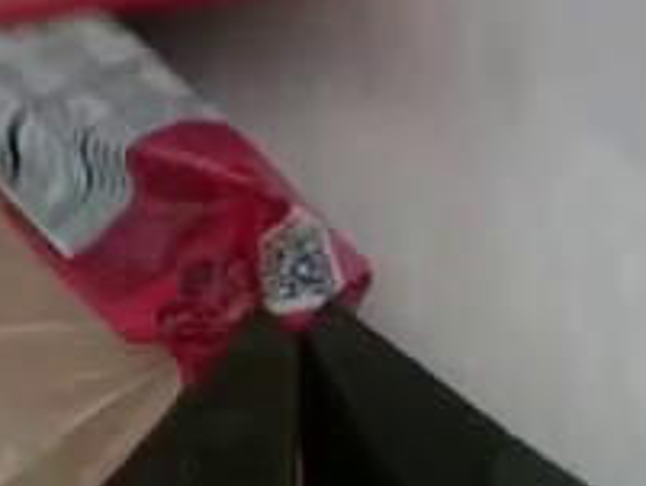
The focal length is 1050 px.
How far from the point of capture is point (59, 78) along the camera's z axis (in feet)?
0.524

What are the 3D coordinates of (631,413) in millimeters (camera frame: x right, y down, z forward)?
(40, 22, 145)

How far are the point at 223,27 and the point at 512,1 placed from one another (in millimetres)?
53

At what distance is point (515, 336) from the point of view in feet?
0.505

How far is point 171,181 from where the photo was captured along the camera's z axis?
0.449 ft

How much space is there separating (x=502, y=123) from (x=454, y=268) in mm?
24

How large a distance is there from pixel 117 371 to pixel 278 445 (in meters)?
0.067

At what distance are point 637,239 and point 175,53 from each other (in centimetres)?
9.0

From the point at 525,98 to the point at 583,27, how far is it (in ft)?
0.047

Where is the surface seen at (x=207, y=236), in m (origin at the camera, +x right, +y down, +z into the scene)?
(-0.015, -0.001, 0.133)

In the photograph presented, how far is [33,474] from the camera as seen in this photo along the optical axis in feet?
0.452

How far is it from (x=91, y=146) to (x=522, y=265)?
0.065 m

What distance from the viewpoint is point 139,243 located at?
138 millimetres

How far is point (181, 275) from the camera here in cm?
13.4

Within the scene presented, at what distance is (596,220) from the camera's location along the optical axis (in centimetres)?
15.6

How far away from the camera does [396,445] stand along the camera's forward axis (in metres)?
0.076

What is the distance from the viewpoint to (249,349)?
9.4cm

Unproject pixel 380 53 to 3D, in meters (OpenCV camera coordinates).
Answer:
(0.009, -0.032, 0.178)
